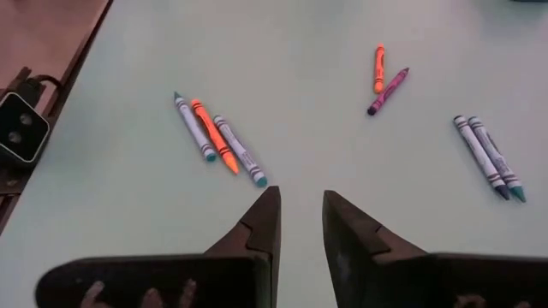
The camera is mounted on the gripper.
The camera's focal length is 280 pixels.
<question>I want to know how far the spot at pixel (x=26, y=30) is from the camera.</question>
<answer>0.329 m.</answer>
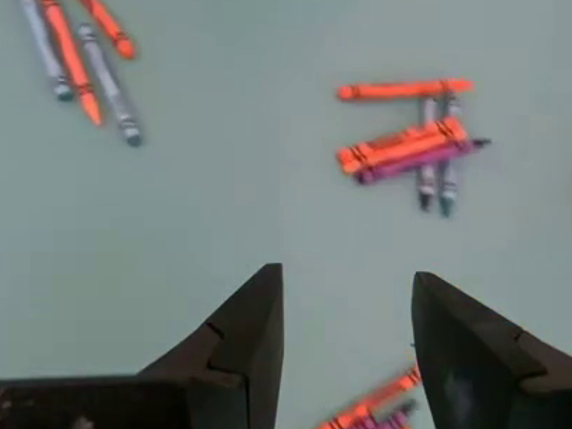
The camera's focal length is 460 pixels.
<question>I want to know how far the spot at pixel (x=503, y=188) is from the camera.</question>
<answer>0.322 m.</answer>
